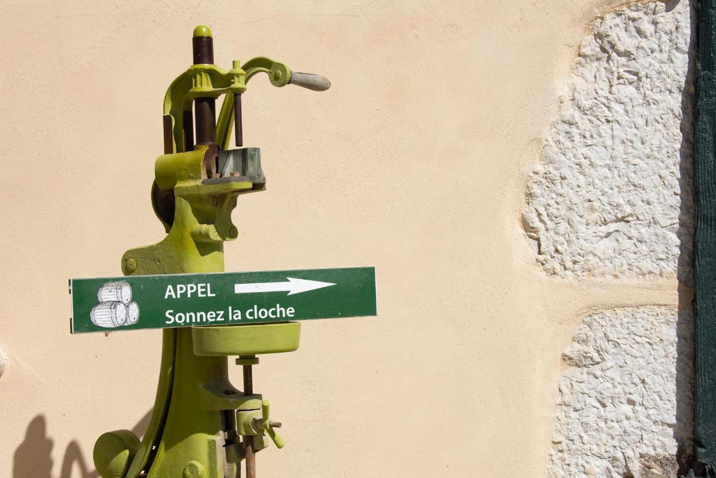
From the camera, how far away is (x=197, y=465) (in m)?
2.02

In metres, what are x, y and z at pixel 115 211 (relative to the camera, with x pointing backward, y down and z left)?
(-2.88, -0.09, 0.77)

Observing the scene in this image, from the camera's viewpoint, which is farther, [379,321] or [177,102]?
[379,321]

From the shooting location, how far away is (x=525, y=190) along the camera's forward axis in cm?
296

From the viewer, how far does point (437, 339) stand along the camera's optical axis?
2.93 m

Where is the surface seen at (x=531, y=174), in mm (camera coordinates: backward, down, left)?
(-2958, -208, -562)

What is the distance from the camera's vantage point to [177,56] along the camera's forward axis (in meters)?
2.92

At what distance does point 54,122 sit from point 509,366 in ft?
5.39

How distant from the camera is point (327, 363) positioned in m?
2.90

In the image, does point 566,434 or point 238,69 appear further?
point 566,434

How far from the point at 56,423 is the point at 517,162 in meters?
1.67

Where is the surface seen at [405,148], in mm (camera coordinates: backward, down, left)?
(-2954, -291, -155)

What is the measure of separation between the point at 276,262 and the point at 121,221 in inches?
19.8

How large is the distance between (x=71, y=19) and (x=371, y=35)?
0.95 meters

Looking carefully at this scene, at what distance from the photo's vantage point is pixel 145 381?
112 inches

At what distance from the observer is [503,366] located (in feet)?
9.64

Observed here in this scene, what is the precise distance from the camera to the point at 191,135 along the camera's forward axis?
7.16ft

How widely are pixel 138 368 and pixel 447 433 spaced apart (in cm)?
100

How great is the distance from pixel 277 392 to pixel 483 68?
4.06 ft

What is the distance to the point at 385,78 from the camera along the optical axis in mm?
2962

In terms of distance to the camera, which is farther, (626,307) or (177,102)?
(626,307)
